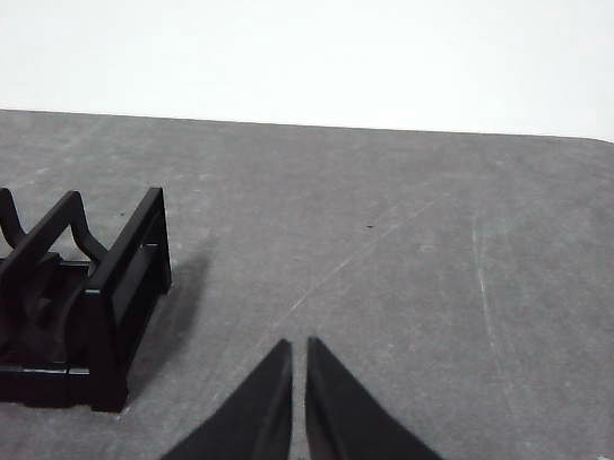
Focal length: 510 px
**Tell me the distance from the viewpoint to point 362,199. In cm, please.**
Approx. 50.4cm

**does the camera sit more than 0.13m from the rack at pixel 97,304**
Yes

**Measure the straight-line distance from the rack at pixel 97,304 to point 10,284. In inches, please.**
Approx. 1.8in

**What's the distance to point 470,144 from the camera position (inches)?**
Approx. 26.3in

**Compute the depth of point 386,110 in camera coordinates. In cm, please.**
Approx. 68.9cm

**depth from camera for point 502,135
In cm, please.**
Approx. 70.7cm

